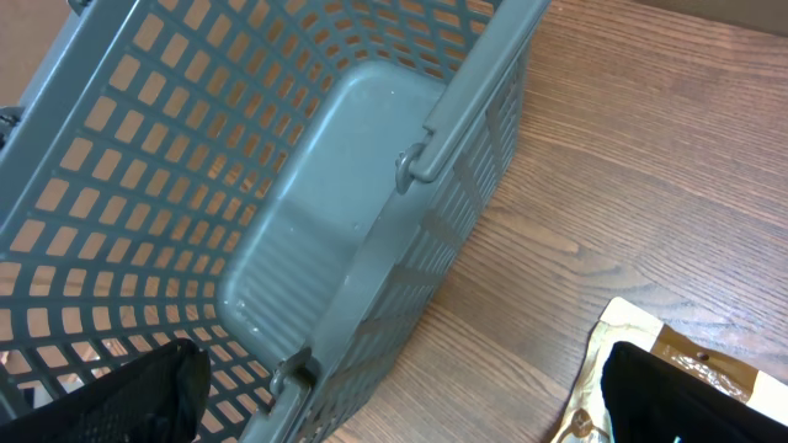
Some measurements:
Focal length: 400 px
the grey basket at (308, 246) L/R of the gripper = Left
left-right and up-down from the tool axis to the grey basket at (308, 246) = 4 inches to the left, then 6 inches down
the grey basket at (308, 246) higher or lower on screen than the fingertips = Higher
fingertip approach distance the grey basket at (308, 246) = 13 inches
